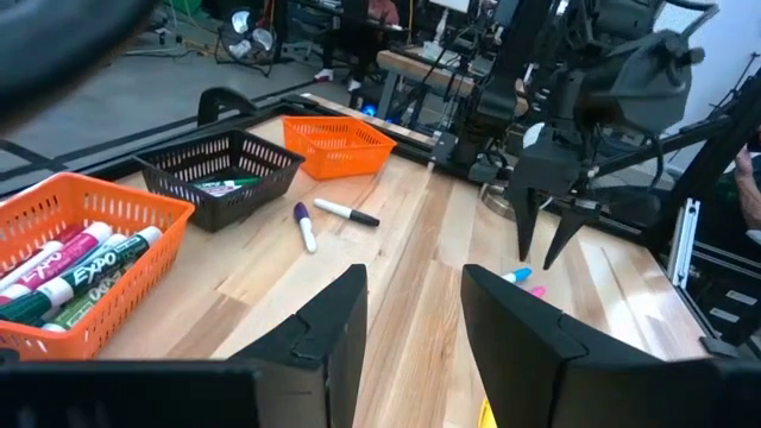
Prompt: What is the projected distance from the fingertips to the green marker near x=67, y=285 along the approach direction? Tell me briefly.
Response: Roughly 0.129 meters.

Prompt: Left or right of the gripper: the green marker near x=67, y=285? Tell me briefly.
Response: Hmm, left.

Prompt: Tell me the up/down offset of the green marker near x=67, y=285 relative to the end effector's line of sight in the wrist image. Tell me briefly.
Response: Offset is 0.076 meters down.

